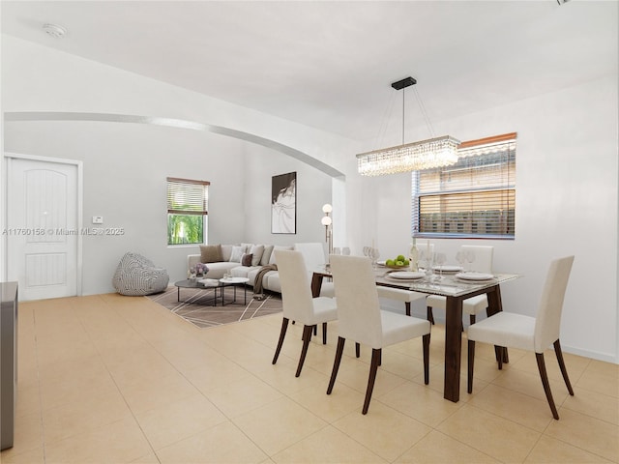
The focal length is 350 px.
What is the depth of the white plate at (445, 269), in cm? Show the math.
Edge pixels: (433, 268), (461, 269)
Physical size ≈ 26.1 cm
Size in pixels = √((461 − 433)² + (269 − 268)²) = 28 px
Distance from the camera = focal length × physical size / size in pixels = 350 × 26.1 / 28 = 326.2 cm
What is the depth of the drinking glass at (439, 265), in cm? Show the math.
Edge pixels: (441, 252), (438, 281)
Physical size ≈ 23.4 cm
Size in pixels = √((441 − 438)² + (281 − 252)²) = 29 px
Distance from the camera = focal length × physical size / size in pixels = 350 × 23.4 / 29 = 282.4 cm
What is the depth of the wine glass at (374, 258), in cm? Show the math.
Edge pixels: (376, 248), (373, 267)
Physical size ≈ 18.7 cm
Size in pixels = √((376 − 373)² + (267 − 248)²) = 19 px
Distance from the camera = focal length × physical size / size in pixels = 350 × 18.7 / 19 = 344.5 cm
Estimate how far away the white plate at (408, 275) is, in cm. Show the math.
Edge pixels: (388, 275), (425, 275)
Physical size ≈ 29.4 cm
Size in pixels = 425 − 388 = 37 px
Distance from the camera = focal length × physical size / size in pixels = 350 × 29.4 / 37 = 278.1 cm
